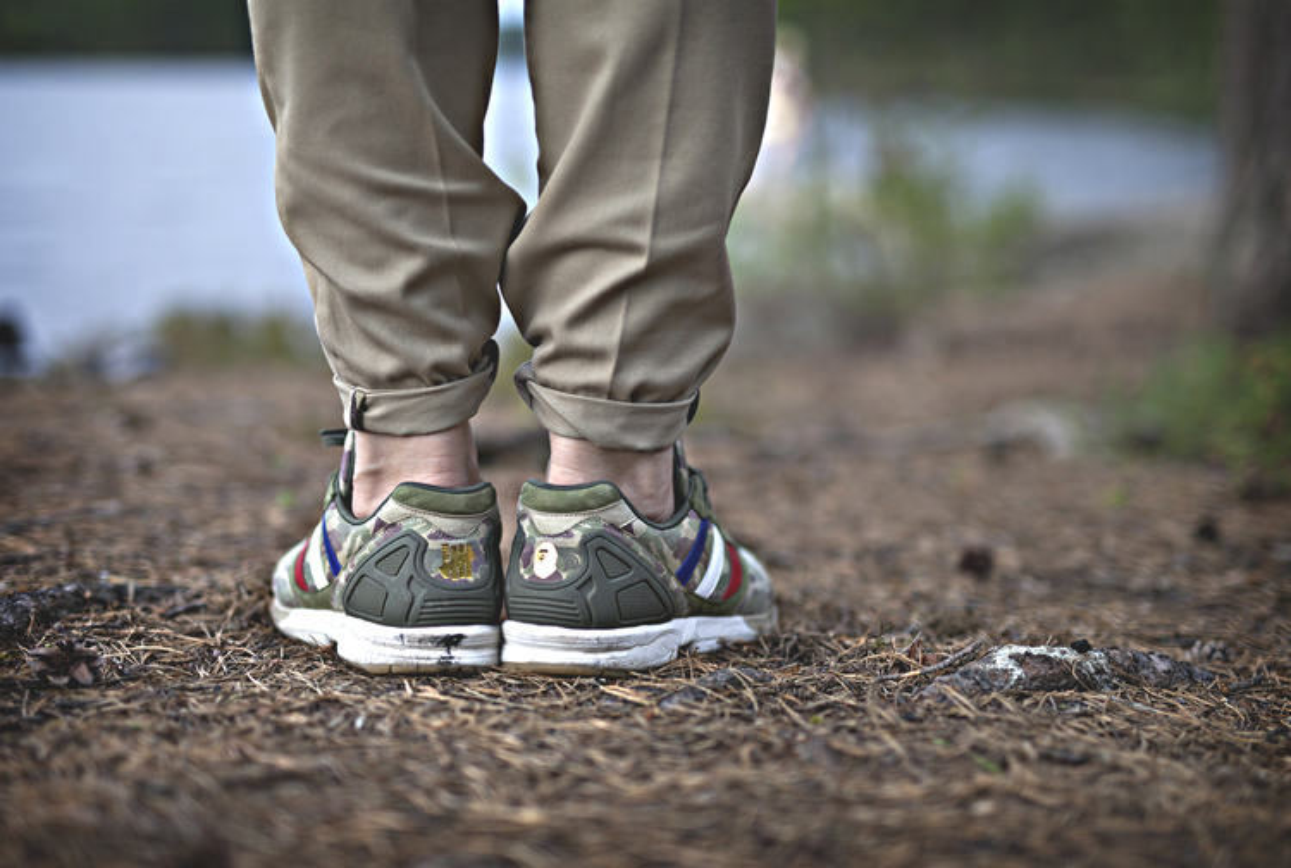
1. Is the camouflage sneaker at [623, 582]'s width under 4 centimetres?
No
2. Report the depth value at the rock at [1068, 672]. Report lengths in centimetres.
52.3
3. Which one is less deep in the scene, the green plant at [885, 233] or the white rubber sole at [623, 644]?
white rubber sole
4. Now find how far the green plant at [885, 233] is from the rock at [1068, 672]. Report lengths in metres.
2.018
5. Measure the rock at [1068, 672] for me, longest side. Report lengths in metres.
0.144
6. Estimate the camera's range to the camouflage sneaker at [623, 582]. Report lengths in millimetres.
523
